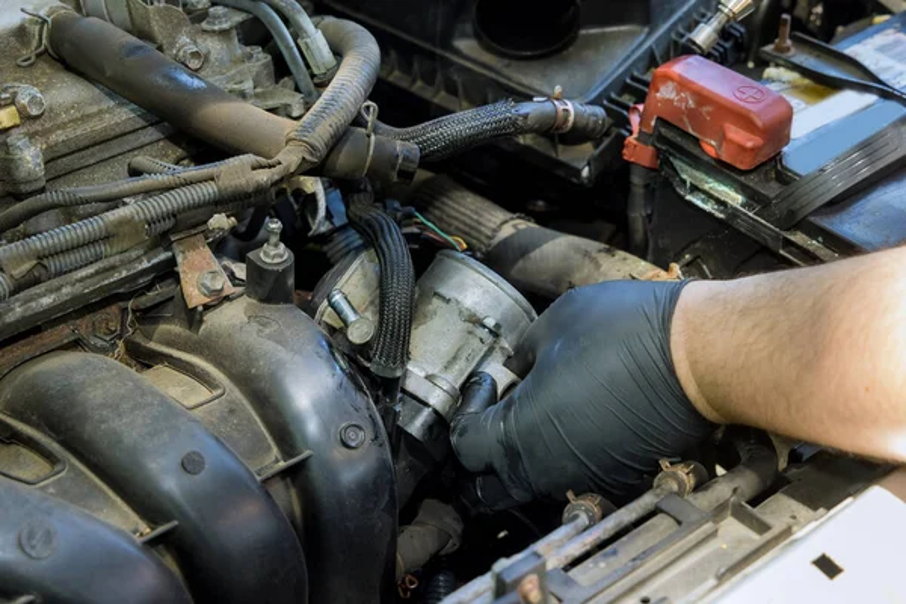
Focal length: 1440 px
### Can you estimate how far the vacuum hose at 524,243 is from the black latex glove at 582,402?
About 18.4 centimetres.

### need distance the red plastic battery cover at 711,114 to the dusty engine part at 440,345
About 19.4 centimetres.

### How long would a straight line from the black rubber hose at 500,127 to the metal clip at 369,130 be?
About 9.0 centimetres.

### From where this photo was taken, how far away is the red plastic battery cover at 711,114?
About 78.5 centimetres.

